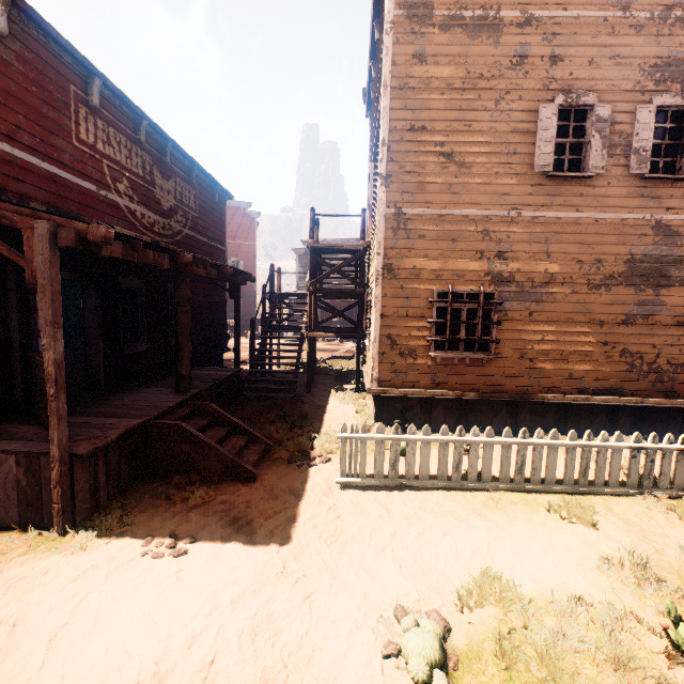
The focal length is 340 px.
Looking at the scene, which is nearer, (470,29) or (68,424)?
(68,424)

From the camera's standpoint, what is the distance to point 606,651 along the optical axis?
2734mm

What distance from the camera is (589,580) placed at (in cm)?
361

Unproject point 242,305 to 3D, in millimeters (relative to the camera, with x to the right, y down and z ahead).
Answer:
(-10163, -3750, 34781)

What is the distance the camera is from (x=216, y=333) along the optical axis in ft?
42.8

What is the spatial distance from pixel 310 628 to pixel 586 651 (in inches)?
90.1

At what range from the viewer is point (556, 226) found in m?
7.47

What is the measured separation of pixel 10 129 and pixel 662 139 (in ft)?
57.7

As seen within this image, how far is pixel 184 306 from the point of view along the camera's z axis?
6.83 meters

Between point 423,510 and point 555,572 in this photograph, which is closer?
point 555,572

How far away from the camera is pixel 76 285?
13992mm

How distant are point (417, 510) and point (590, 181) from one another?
25.1 ft

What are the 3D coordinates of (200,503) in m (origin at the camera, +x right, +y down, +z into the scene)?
(-2.02, 2.31, 4.87)

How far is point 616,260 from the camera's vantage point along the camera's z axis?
7.50 metres

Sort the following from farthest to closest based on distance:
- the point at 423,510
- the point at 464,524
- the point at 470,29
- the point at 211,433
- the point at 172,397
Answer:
1. the point at 470,29
2. the point at 172,397
3. the point at 211,433
4. the point at 423,510
5. the point at 464,524

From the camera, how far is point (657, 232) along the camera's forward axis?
7.41m

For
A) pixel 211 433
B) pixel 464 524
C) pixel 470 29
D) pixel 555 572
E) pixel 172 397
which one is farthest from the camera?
pixel 470 29

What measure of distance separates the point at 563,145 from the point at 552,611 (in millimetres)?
14604

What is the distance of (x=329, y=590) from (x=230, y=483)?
263cm

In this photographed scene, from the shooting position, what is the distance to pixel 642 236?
7.44 m

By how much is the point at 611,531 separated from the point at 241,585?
4646 millimetres

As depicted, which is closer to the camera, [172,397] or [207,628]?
[207,628]

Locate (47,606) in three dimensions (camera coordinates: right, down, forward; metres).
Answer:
(-2.68, 2.41, 3.11)
